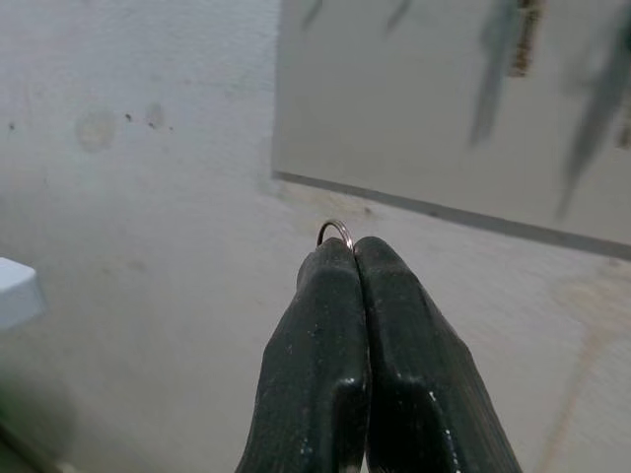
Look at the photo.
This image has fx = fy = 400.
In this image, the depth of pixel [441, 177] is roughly 0.28 m.
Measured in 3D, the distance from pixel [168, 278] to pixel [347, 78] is 0.31 m.
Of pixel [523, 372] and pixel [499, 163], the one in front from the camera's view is pixel [499, 163].
